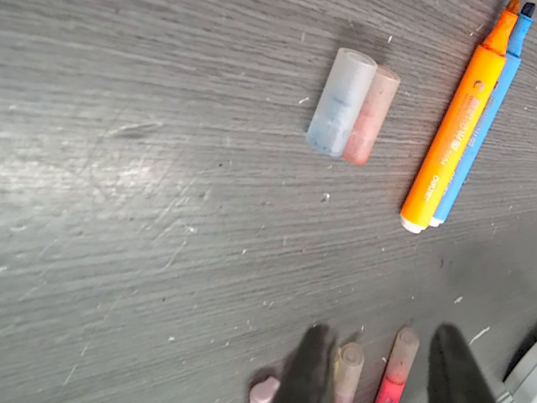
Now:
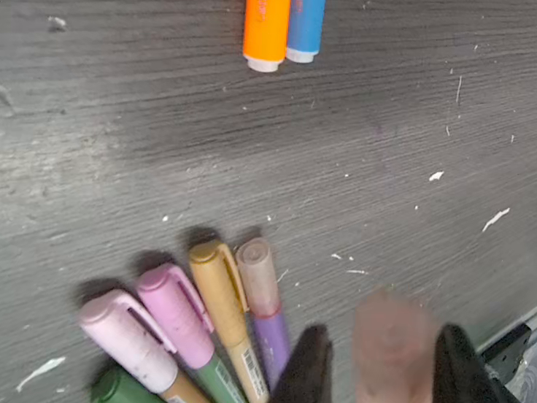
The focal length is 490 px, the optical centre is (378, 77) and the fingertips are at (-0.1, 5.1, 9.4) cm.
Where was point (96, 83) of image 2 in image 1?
[325, 233]
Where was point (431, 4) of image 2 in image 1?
[498, 179]
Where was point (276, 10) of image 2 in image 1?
[436, 195]
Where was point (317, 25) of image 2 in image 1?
[450, 203]
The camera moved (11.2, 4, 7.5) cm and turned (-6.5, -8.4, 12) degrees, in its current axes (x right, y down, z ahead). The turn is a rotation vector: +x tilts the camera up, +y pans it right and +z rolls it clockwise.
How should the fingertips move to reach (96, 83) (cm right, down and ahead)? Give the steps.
Same point in image 1: (325, 233)
Lens distortion: small
Without the rotation = (325, 233) rotated by (6.5, 8.4, -12) degrees = (424, 174)
Parallax in x = 424 - 96 = 328 px
Pixels from centre = 424 - 378 = 46 px
Depth = (focal length * move right - pixels from centre * move ahead) / parallax = (490 * 11.2 - 46 * 7.5) / 328 = (5488 - 345) / 328 = 5143 / 328 = 15.7 cm
Right of the camera = (x - centre x) * depth / focal length = (96 - 378) * 15.7 / 490 = -9.0 cm
Down from the camera = (y - centre y) * depth / focal length = (83 - 77) * 15.7 / 490 = 0.2 cm
Offset = (right, down, depth) - fingertips = (-9.0, 0.2, 15.7) - (-0.1, 5.1, 9.4) = (-8.9, -4.9, 6.3) cm
Between the fingers? no
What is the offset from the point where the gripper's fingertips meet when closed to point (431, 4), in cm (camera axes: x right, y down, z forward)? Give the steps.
Same point in image 1: (498, 179)
Lens distortion: small
Without the rotation = (498, 179) rotated by (6.5, 8.4, -12) degrees = (589, 90)
Parallax in x = 589 - 431 = 158 px
Pixels from centre = 589 - 378 = 211 px
Depth = (focal length * move right - pixels from centre * move ahead) / parallax = (490 * 11.2 - 211 * 7.5) / 158 = (5488 - 1582.5) / 158 = 3905.5 / 158 = 24.7 cm
Right of the camera ~ 2.7 cm
Down from the camera ~ -3.4 cm
Offset = (right, down, depth) - fingertips = (2.7, -3.4, 24.7) - (-0.1, 5.1, 9.4) = (2.8, -8.5, 15.3) cm
Between the fingers? no
